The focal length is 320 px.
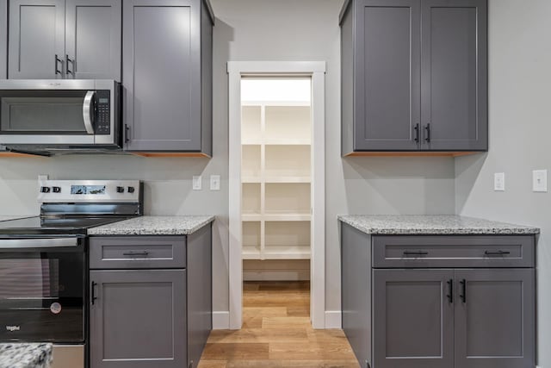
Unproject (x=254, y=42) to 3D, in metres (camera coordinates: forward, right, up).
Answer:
(2.52, -0.17, 1.13)

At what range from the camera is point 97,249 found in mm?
1729

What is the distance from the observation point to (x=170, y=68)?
2.11 metres

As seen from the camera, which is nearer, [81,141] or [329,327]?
[81,141]

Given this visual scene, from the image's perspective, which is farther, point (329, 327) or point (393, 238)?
point (329, 327)

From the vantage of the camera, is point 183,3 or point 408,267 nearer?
point 408,267

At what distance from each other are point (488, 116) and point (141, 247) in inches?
92.6

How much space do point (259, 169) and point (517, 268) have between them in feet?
8.24

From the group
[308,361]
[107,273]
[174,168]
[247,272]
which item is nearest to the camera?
[107,273]

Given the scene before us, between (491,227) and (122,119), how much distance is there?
2.35 m

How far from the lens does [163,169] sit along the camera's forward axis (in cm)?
249

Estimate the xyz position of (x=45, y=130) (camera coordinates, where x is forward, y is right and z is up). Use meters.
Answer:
(2.02, -1.48, 0.34)

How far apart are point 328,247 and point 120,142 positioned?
1.70m

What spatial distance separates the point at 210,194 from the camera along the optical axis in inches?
98.7

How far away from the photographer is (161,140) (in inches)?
83.4

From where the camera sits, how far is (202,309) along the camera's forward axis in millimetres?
2217

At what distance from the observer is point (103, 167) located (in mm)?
2473

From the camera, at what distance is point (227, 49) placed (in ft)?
8.21

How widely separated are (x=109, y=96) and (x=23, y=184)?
116 cm

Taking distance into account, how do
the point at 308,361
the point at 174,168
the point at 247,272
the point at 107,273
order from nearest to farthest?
the point at 107,273 < the point at 308,361 < the point at 174,168 < the point at 247,272

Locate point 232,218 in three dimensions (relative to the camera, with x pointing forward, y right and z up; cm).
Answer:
(250, -34, -27)

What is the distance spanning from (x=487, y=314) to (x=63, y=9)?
321 cm

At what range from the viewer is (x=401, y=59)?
2109mm
